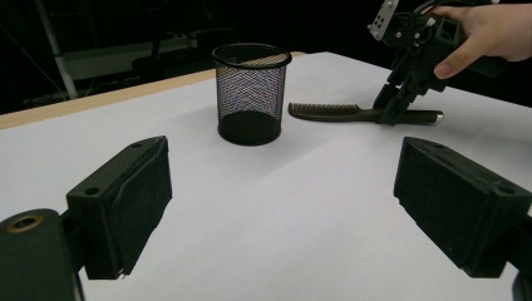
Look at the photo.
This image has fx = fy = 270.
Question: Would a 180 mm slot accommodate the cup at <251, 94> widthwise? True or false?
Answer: True

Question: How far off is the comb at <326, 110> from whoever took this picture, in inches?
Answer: 15.4 in

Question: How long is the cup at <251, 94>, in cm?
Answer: 12.7 cm

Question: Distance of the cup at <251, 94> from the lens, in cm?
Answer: 29.3 cm

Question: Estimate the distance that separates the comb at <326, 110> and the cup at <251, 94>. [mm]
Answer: 142 mm

